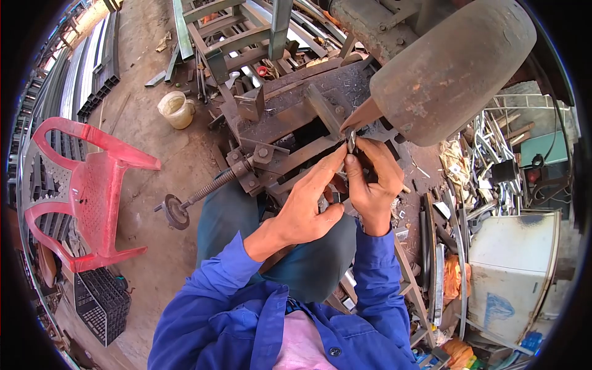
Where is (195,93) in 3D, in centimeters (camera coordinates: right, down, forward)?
(-53.4, -48.5, 79.2)

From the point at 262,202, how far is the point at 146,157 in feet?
1.991

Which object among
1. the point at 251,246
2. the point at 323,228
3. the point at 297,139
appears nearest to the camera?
the point at 323,228

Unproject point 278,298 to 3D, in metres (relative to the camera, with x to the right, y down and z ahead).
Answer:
(-0.034, 0.202, 0.297)

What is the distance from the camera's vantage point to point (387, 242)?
283 mm

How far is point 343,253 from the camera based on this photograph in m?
0.471

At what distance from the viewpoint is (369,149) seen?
8.75 inches

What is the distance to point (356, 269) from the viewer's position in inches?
13.68

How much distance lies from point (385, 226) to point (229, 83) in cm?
93.0

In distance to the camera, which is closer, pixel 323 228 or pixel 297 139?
pixel 323 228

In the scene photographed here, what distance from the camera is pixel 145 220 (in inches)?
28.34

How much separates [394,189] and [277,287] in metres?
0.321

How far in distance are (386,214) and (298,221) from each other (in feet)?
0.470

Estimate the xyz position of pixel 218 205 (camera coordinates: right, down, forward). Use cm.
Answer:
(-20.5, 5.0, 46.0)

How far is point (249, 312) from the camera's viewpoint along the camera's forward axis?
0.736 ft

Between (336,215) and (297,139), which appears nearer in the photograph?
(336,215)

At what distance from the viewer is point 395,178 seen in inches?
8.39

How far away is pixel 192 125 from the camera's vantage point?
0.793m

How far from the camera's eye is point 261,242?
0.920 ft

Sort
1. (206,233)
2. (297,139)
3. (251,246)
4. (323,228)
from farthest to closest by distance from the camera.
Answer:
(297,139) → (206,233) → (251,246) → (323,228)

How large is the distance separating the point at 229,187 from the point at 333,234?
297 millimetres

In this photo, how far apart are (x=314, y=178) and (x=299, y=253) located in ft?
1.065

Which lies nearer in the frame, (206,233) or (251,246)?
(251,246)
